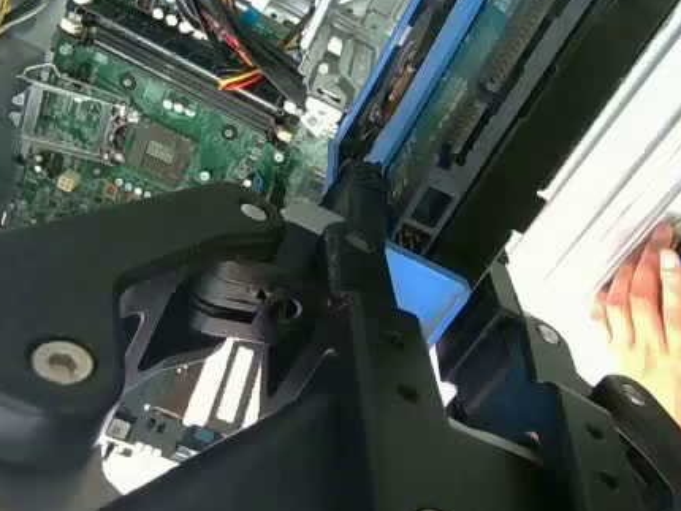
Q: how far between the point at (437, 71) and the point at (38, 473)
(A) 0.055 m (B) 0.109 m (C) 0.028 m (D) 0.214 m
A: (B) 0.109 m
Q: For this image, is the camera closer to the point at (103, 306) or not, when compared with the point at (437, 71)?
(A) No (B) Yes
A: (B) Yes
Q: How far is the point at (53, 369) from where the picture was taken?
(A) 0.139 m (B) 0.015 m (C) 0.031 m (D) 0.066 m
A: (D) 0.066 m
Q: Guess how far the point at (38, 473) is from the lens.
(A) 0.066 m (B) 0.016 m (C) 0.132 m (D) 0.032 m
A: (A) 0.066 m
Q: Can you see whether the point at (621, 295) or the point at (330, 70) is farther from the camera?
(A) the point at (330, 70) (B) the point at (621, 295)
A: (B) the point at (621, 295)
